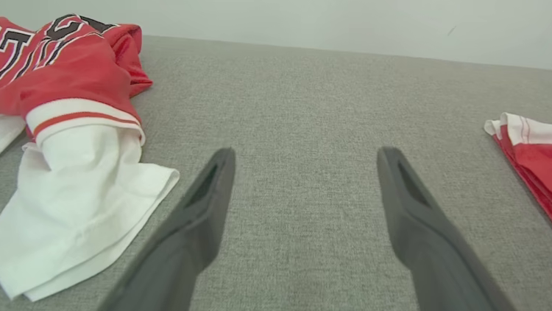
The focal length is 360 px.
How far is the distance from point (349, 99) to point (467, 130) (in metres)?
0.099

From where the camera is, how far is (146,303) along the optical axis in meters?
0.066

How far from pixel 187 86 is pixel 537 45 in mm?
621

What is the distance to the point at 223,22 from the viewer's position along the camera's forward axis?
58.9 cm

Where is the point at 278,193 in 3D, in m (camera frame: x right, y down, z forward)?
(0.002, 0.023, 0.214)

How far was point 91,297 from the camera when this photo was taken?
0.543 feet

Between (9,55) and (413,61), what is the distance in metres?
0.392

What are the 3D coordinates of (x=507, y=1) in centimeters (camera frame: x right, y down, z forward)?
(38.3, -25.7, 54.9)

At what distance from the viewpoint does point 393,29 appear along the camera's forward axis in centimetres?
58.4

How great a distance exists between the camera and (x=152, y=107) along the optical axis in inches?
11.15

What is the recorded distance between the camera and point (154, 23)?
0.593m

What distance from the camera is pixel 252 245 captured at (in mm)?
187

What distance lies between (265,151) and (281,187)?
0.036 m

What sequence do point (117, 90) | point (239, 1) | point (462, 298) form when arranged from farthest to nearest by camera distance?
point (239, 1) > point (117, 90) > point (462, 298)

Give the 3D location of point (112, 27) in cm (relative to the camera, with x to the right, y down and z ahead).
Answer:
(-14.5, -11.4, 32.1)

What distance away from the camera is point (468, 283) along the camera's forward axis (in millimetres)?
63

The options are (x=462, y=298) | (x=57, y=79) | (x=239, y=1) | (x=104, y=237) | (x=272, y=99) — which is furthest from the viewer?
(x=239, y=1)

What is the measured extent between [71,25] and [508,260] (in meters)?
0.347

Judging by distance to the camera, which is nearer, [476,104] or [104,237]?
[104,237]

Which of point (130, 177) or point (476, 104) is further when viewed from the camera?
point (476, 104)

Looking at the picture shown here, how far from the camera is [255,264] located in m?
0.180

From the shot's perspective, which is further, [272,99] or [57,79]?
[272,99]

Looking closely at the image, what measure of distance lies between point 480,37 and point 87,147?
2.080 feet
